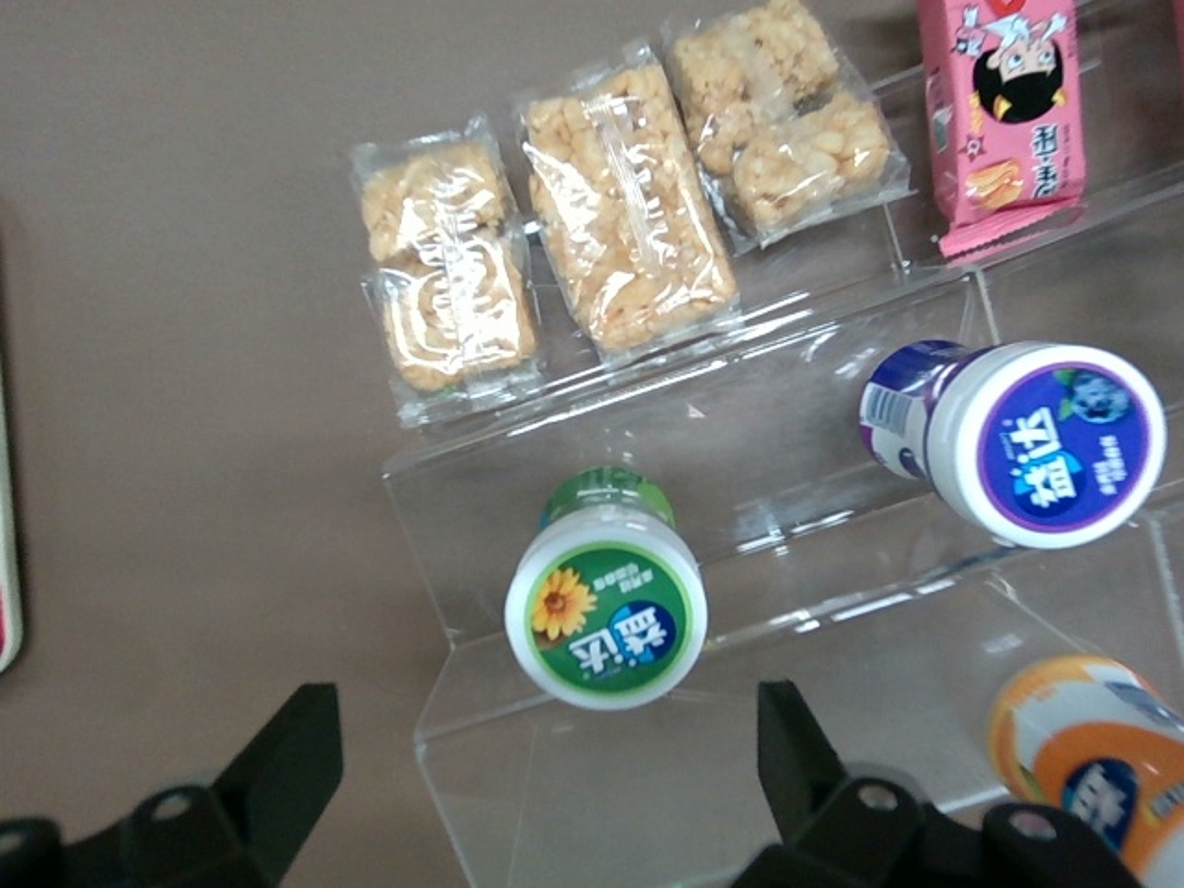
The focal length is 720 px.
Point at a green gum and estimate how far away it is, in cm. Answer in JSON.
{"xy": [605, 596], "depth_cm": 19.1}
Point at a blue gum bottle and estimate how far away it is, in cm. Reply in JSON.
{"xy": [1016, 439], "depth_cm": 18.4}
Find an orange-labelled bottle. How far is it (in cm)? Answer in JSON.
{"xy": [1090, 766], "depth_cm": 17.7}
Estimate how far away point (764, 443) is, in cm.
35.6
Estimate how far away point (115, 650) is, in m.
0.381
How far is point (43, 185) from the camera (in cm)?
34.4
